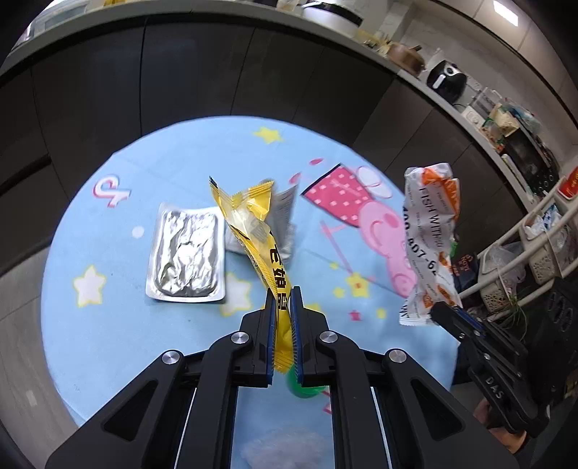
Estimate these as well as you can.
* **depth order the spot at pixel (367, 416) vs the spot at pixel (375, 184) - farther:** The spot at pixel (375, 184).
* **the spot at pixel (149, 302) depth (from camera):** 15.5 cm.
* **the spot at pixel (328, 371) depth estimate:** 6.5 cm.
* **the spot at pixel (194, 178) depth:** 23.8 cm.
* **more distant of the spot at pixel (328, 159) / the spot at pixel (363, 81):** The spot at pixel (363, 81).
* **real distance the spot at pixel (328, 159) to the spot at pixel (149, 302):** 32.7 cm.
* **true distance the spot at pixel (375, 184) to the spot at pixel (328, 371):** 35.5 cm.
